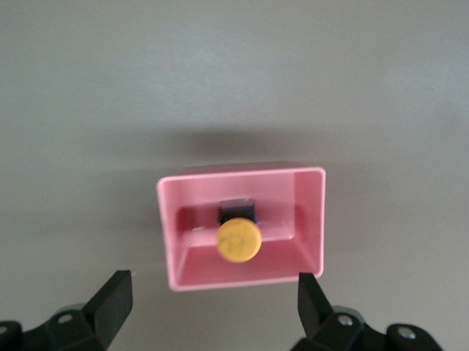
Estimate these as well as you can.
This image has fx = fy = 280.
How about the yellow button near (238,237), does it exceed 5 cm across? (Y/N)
N
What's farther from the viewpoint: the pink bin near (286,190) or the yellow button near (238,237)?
The pink bin
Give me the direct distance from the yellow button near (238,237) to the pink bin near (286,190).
10.3 cm
